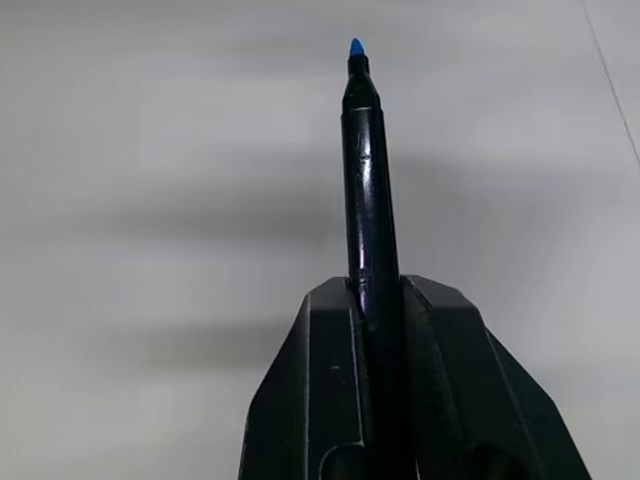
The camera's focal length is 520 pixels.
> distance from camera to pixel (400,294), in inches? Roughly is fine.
4
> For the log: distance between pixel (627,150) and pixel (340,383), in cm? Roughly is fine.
30
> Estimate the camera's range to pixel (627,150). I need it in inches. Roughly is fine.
12
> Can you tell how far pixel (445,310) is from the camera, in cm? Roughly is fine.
7
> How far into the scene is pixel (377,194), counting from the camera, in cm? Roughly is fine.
10
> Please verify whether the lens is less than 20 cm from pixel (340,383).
yes
